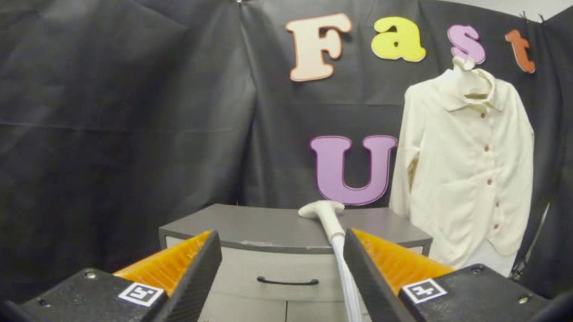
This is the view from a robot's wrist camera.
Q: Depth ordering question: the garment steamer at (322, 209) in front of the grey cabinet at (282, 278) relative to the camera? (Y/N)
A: N
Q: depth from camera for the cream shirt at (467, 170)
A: The camera is 50.5 cm from the cream shirt at (467, 170).
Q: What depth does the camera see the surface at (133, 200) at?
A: About 52.9 cm from the camera.
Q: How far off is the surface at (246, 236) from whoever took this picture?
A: About 44.2 cm.
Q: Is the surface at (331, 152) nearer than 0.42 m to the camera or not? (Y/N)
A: N
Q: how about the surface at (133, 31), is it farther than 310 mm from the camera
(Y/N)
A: Y
